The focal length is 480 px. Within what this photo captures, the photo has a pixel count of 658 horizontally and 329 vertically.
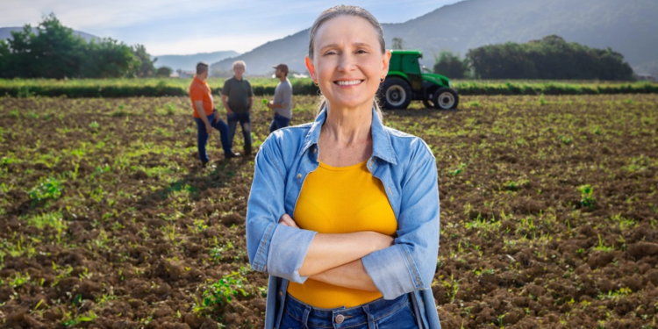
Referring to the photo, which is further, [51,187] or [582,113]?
[582,113]

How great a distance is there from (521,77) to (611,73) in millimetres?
14765

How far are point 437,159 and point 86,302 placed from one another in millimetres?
6117

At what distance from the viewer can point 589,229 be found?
5.05 metres

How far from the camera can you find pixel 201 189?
6781 mm

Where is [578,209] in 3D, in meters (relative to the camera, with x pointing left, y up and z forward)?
(-3.05, -0.55, 5.92)

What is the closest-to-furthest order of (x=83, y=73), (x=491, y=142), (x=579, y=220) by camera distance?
(x=579, y=220) → (x=491, y=142) → (x=83, y=73)

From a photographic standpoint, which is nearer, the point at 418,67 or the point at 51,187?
the point at 51,187

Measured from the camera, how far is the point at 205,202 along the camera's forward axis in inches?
243

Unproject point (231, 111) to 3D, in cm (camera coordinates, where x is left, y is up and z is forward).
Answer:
(162, 87, 805)

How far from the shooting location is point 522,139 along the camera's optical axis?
10102mm

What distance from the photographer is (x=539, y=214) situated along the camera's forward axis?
5.58 m

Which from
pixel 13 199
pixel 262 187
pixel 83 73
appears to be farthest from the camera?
pixel 83 73

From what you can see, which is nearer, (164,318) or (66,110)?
(164,318)

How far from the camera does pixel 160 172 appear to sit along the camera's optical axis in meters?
7.61

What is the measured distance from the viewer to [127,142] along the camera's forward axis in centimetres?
1016

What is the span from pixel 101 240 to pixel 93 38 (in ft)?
181

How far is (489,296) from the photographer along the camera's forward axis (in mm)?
3748

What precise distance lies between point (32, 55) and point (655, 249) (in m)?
52.6

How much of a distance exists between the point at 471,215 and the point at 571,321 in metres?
2.39

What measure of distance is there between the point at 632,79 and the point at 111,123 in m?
72.8

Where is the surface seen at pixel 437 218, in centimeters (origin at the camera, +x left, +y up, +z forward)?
(-36, -18, 160)

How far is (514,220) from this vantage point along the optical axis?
5.42 metres
